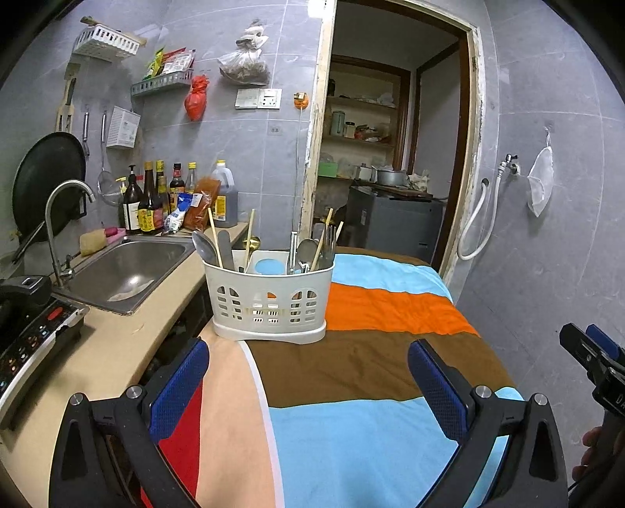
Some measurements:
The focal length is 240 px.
straight-line distance the surface at column 301, row 404 to the surface at column 373, row 98 ... 241.5 centimeters
straight-line distance the surface at column 263, row 202 to the surface at column 333, row 243 ... 65.3 centimeters
straight-line distance the surface at column 324, row 133 to the surface at column 450, row 219 ... 144.2 centimeters
deeper object, the surface at column 301, row 404 vs the surface at column 370, row 153 ... the surface at column 370, row 153
the surface at column 324, row 133 observed depth ... 191.0 centimeters
distance camera to the surface at column 333, row 243 ... 34.1 centimeters
the surface at column 263, row 202 z-depth ... 91.2 centimeters
